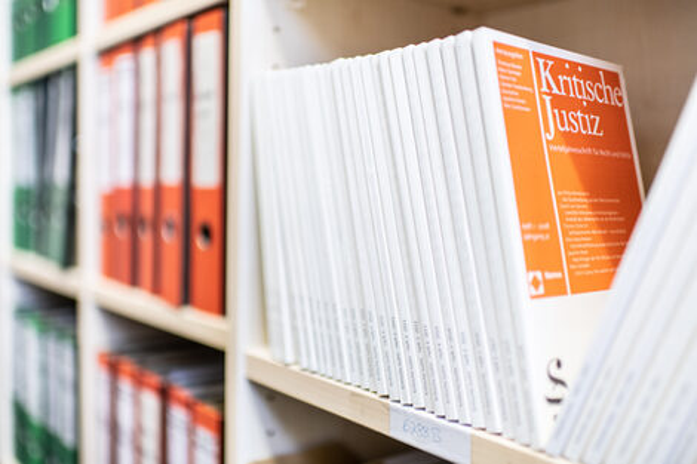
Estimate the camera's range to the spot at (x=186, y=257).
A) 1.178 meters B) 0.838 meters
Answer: B)
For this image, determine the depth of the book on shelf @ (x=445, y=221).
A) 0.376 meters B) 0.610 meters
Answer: B)
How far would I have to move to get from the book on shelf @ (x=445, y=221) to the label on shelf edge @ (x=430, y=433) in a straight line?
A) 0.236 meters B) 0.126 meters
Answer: B)
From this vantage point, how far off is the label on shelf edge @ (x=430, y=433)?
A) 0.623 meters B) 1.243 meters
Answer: A)
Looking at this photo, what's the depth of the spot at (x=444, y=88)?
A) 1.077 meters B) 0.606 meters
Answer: B)
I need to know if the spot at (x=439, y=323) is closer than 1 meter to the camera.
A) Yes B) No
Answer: A)
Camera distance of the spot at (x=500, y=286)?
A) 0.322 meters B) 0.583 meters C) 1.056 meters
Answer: B)
